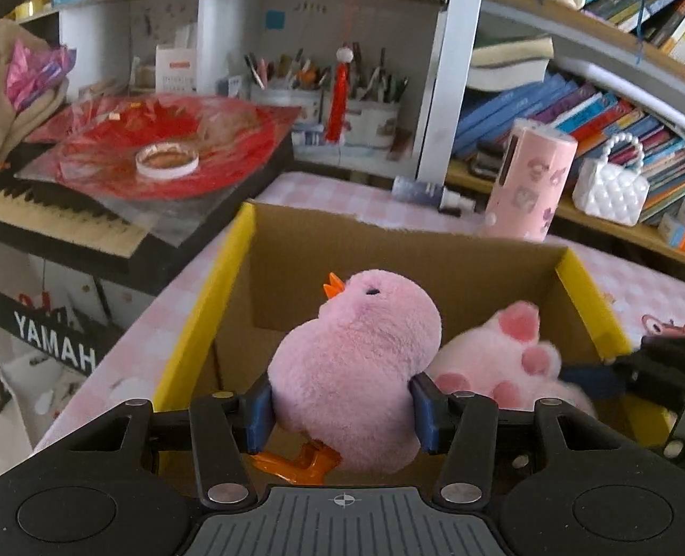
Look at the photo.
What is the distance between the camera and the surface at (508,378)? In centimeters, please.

17.4

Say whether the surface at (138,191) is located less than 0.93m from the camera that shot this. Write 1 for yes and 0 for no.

1

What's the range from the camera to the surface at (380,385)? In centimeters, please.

11.6

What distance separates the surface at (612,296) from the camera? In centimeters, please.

43.1

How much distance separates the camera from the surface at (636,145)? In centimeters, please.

47.2

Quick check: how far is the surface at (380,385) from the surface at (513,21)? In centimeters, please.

67.5

